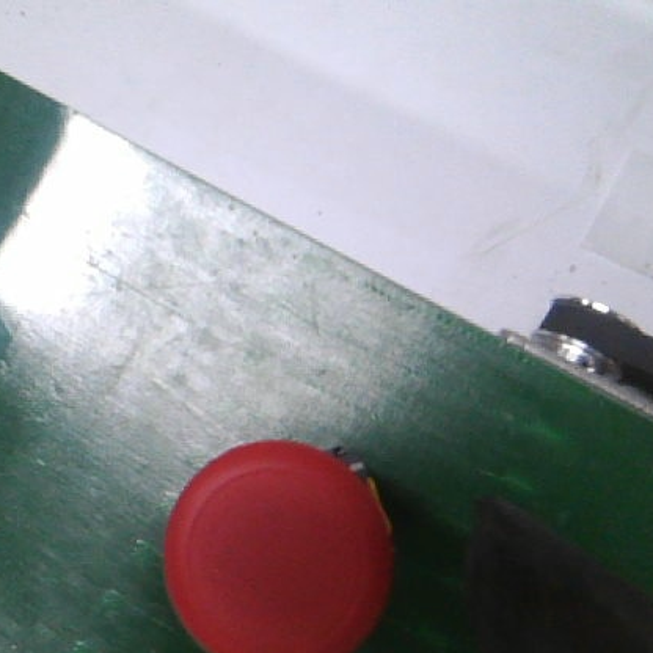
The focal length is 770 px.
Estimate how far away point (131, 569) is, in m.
0.204
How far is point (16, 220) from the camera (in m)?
0.223
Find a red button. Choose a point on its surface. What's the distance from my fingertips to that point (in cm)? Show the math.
Where the fingertips would meet: pixel (232, 570), depth ≈ 11.7 cm
Red button: pixel (278, 540), depth ≈ 13.1 cm
Ahead = object depth - fingertip depth = 13.1 - 11.7 = 1.4 cm
Right of the fingertips ≈ 0.8 cm
Down from the fingertips ≈ -0.1 cm
Distance = √(ahead² + right² + down²) = √(1.4² + 0.8² + (-0.1)²) = 1.6 cm
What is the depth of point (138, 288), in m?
0.215
